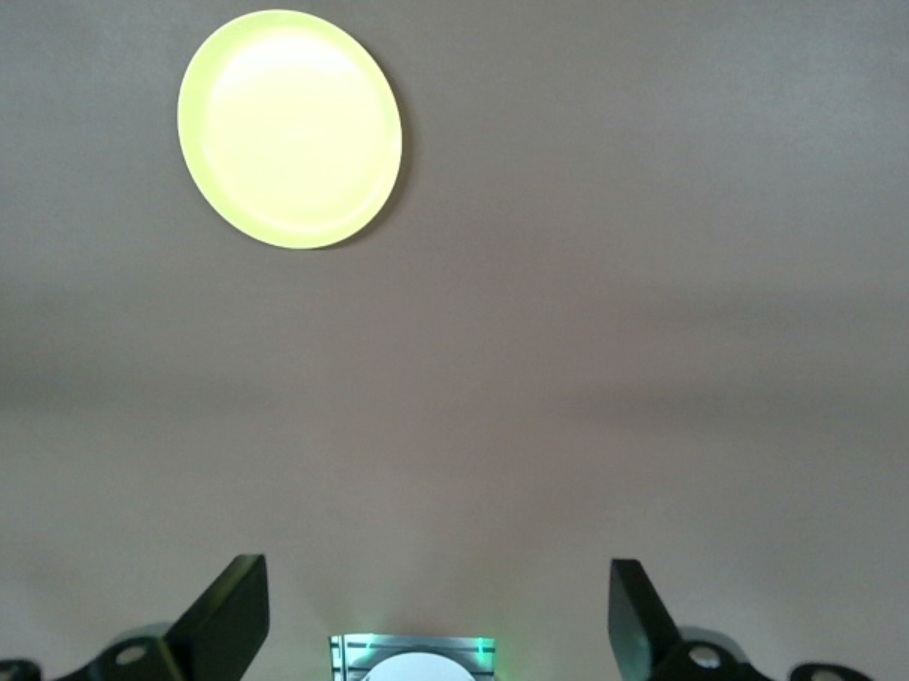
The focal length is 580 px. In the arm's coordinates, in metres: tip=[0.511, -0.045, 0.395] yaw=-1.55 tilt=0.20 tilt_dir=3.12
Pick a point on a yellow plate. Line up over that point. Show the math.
Yellow plate: at (290, 128)
Going straight down, the gripper lands at: (470, 292)
Error right in the picture ≈ -0.151 m
Error up in the picture ≈ 0.146 m
Picture right, in the arm's axes = (cos(yaw), sin(yaw)) = (cos(-1.55), sin(-1.55)) = (0.021, -1.000)
Picture up, in the arm's axes = (-sin(yaw), cos(yaw)) = (1.000, 0.021)
Move = error right · picture right + error up · picture up = -0.151 · (0.021, -1.000) + 0.146 · (1.000, 0.021) = (0.143, 0.154) m
Target = tip + move = (0.511, -0.045) + (0.143, 0.154) = (0.654, 0.109) m
Distance to move = √(0.143² + 0.154²) = 0.210 m
Lined up before moving (within 0.02 m)? 0.210 ≥ 0.02, so no
